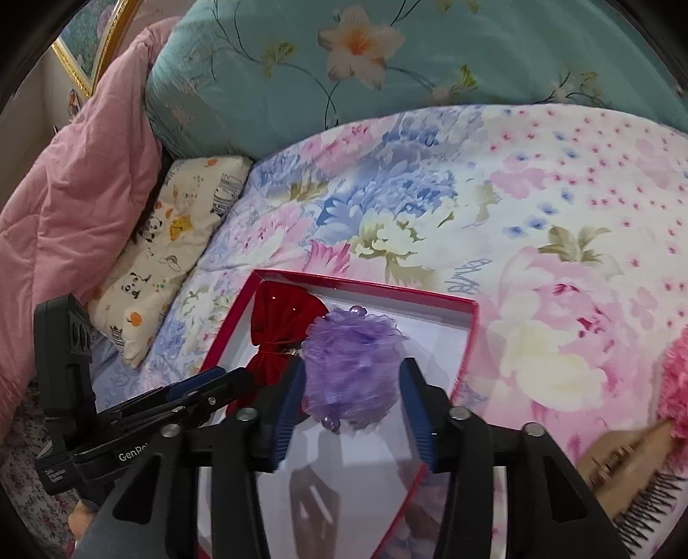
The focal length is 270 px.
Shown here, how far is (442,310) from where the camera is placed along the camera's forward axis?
15.9 centimetres

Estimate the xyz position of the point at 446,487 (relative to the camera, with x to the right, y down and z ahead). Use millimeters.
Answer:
(55, 109, 114)

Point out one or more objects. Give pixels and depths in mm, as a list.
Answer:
- scrunchie (351, 370): 149 mm

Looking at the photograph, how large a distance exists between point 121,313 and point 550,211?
0.600 m

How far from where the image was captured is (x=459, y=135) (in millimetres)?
218

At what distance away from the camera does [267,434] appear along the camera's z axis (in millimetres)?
72

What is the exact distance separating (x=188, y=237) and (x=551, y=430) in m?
0.546

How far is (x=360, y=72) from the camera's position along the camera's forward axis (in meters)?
0.231

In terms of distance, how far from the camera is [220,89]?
0.290 meters

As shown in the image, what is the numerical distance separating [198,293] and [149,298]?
11.9cm

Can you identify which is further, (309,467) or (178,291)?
(178,291)

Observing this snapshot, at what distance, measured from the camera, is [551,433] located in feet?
0.326

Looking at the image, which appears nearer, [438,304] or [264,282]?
[438,304]

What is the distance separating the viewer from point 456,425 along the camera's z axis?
72 mm

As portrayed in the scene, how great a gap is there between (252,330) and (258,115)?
0.337 m

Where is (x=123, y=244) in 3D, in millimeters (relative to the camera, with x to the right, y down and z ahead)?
(-455, -103, 383)

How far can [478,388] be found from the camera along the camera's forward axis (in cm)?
13.5

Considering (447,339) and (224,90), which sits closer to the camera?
(447,339)
